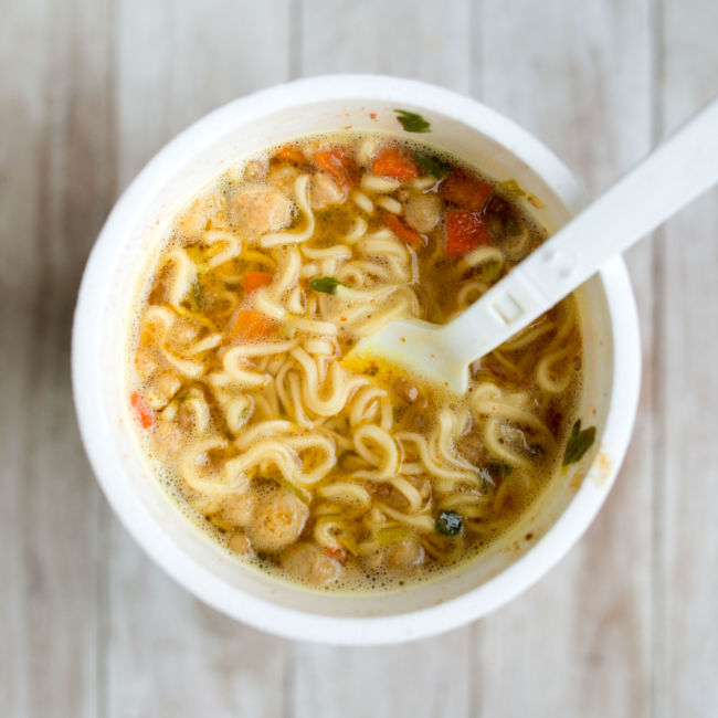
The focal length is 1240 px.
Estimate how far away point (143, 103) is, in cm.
24.7
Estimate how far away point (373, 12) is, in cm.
24.9
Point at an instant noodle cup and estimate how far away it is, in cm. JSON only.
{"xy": [116, 323], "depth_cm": 21.8}
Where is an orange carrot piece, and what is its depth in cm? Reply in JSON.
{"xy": [465, 191], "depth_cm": 23.0}
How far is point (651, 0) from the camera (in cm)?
25.3
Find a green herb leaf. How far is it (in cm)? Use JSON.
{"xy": [578, 443], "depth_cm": 21.9}
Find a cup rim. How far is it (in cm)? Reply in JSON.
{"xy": [208, 578], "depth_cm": 20.7}
